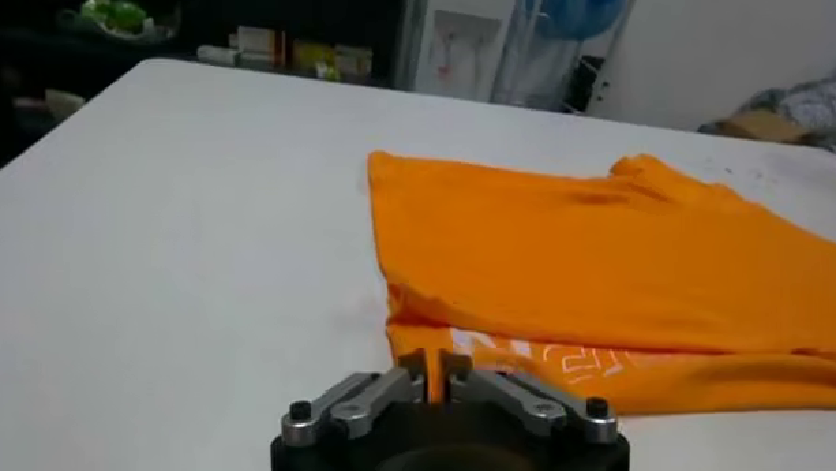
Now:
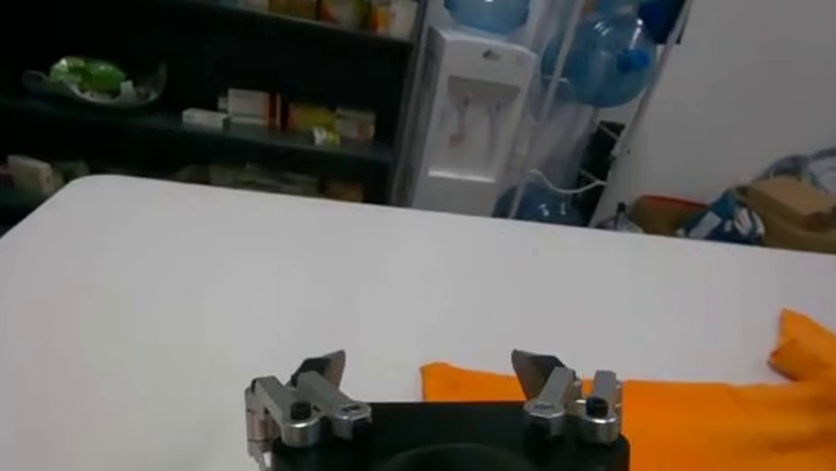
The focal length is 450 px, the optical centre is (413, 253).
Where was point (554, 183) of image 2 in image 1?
hidden
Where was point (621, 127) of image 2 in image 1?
[600, 61]
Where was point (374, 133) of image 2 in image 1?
[371, 68]
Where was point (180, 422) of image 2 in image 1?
[232, 162]
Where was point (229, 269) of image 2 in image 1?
[253, 109]
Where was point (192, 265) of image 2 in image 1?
[229, 105]
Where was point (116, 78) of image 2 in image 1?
[138, 16]
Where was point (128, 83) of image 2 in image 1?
[150, 21]
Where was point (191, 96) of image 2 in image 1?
[204, 36]
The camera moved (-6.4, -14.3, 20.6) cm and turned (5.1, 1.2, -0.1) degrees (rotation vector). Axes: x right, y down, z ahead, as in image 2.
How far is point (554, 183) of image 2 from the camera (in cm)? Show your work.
Same point in image 1: hidden, so can't triangulate
Depth ≈ 200.6 cm
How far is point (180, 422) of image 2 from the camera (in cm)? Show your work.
Same point in image 1: (232, 162)
Lens distortion: small
Without the rotation = (232, 162) rotated by (-5.1, -1.2, 0.1) degrees = (224, 202)
Disparity in y = 202 − 422 = -220 px
Pixels from centre = 202 − 253 = -51 px
Depth = (focal length × move down − pixels from centre × move ahead) / disparity = (450 × (-14.3) − (-51) × 20.6) / (-220) = (-6435 − (-1050.6)) / (-220) = -5384.4 / (-220) = 24.5 cm
